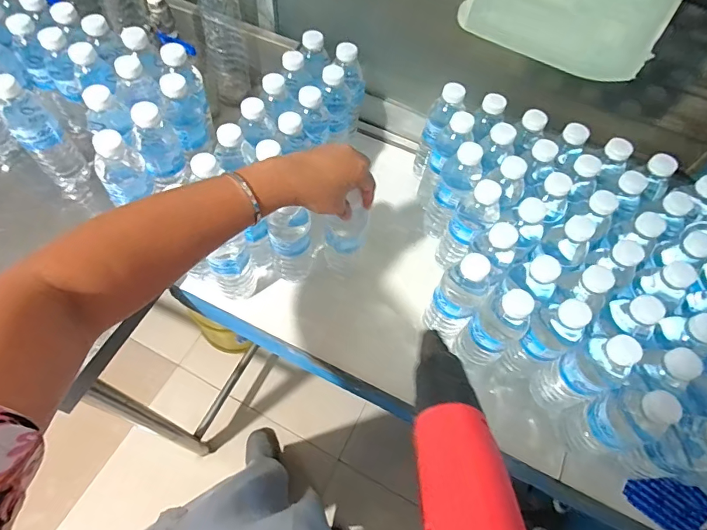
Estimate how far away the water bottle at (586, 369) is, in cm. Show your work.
Edge pixels: (533, 399), (640, 344)
Physical size ≈ 14.2 cm
Apparent size = sqrt((640 - 533)^2 + (399 - 344)^2) = 120 px
Focal length ≈ 430 px
Distance = focal length * physical size / apparent size = 430 * 14.2 / 120 = 50.9 cm
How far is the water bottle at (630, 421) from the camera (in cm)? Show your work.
Edge pixels: (568, 444), (678, 398)
Physical size ≈ 13.2 cm
Apparent size = sqrt((678 - 568)^2 + (444 - 398)^2) = 119 px
Distance = focal length * physical size / apparent size = 430 * 13.2 / 119 = 47.7 cm
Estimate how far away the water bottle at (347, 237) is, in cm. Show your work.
Edge pixels: (362, 202), (325, 260)
Physical size ≈ 9.3 cm
Apparent size = sqrt((362 - 325)^2 + (260 - 202)^2) = 69 px
Distance = focal length * physical size / apparent size = 430 * 9.3 / 69 = 58.0 cm
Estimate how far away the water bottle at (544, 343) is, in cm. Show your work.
Edge pixels: (499, 374), (588, 304)
Physical size ≈ 13.7 cm
Apparent size = sqrt((588 - 499)^2 + (374 - 304)^2) = 113 px
Distance = focal length * physical size / apparent size = 430 * 13.7 / 113 = 52.1 cm
